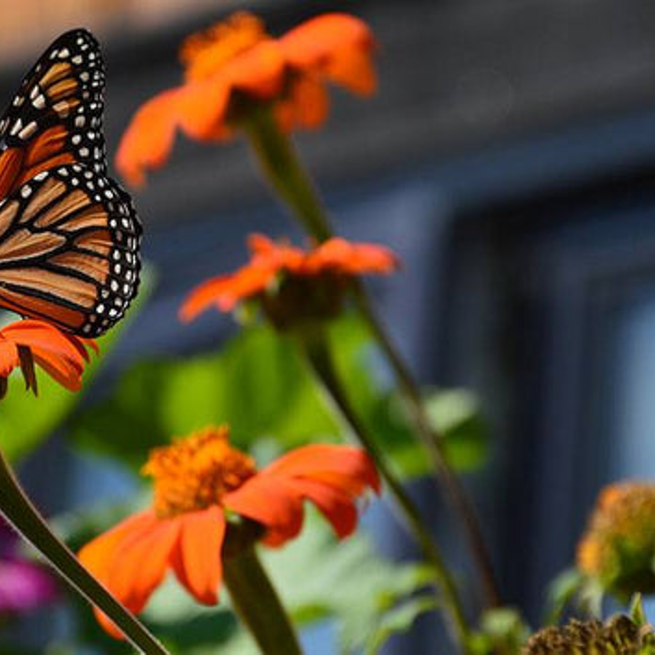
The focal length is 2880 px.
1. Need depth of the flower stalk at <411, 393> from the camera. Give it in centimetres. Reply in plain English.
Looks like 62.3 centimetres.
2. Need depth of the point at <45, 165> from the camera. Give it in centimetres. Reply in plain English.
Looks like 60.0 centimetres.
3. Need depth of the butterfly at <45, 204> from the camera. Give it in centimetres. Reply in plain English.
Looks like 59.7 centimetres.
